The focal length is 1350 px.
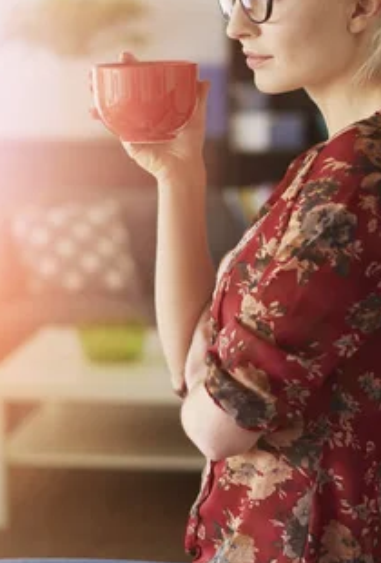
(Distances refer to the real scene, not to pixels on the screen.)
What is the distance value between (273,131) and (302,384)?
487 cm

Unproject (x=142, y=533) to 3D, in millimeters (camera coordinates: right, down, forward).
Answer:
(-121, 632, 3380)

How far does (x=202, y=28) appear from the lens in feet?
20.7

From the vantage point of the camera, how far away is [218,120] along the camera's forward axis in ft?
20.0

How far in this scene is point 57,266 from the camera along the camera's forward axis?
15.5ft

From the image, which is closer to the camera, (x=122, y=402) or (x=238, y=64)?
(x=122, y=402)

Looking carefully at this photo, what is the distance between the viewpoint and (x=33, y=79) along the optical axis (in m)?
6.36

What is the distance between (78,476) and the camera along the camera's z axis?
3.92 meters

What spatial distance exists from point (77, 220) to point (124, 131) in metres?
3.42

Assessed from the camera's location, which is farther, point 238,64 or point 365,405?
point 238,64

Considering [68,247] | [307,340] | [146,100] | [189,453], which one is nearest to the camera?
[307,340]

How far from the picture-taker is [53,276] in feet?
15.5

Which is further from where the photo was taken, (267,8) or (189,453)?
(189,453)

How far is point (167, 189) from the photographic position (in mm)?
1445

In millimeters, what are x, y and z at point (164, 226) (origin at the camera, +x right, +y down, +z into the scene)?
(-28, -60, 1453)

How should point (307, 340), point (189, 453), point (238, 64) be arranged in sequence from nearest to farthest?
point (307, 340), point (189, 453), point (238, 64)

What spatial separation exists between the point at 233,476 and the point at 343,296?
0.24 meters

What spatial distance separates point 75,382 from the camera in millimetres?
3451

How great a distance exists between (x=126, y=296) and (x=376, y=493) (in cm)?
352

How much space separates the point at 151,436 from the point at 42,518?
36cm

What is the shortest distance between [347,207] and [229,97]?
5034 millimetres

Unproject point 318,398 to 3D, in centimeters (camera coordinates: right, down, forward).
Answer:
(12, 11, 122)

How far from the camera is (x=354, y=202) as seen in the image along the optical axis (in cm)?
114
